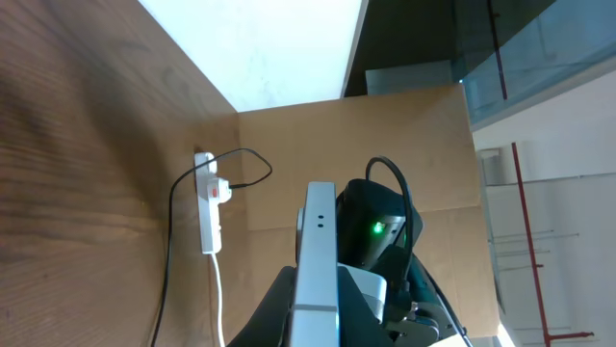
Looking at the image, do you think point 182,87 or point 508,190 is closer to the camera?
point 182,87

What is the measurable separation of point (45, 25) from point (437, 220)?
1010mm

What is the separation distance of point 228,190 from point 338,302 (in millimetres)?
619

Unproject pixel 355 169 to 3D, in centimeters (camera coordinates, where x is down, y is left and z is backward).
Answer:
(-1.6, -15.0, -103.3)

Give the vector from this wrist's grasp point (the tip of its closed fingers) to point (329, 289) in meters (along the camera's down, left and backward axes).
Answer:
(-0.006, -0.006, 0.020)

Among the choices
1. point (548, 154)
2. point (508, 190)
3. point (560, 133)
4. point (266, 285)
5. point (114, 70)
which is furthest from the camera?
point (508, 190)

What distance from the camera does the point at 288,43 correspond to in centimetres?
66.2

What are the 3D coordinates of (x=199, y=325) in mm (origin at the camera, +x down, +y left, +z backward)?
(283, 206, -581)

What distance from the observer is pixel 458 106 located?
1.024m

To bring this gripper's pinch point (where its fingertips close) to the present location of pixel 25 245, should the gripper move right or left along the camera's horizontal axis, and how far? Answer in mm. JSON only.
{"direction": "left", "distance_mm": 231}

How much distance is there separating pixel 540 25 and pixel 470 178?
186.9 cm

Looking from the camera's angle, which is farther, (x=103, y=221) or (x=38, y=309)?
(x=103, y=221)

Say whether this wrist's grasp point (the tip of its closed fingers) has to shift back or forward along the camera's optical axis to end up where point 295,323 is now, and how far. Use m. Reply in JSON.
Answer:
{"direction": "back", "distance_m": 0.030}

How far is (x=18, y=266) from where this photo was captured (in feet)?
0.806

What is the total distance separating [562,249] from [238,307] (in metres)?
3.320

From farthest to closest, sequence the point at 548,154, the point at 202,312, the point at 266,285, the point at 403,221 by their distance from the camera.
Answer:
1. the point at 548,154
2. the point at 266,285
3. the point at 202,312
4. the point at 403,221

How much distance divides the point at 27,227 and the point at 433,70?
2.180 meters

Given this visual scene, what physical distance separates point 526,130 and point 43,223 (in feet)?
9.686

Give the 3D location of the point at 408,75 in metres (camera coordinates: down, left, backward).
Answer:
(-0.638, -0.641, -2.031)

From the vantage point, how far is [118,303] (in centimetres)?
36.2

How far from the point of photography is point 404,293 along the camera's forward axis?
0.853ft

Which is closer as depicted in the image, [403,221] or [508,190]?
[403,221]

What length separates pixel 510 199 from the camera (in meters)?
3.049

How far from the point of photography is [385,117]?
1.037 m

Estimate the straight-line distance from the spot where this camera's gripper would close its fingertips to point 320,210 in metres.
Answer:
0.025

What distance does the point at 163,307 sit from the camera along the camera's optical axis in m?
0.458

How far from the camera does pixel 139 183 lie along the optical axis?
433mm
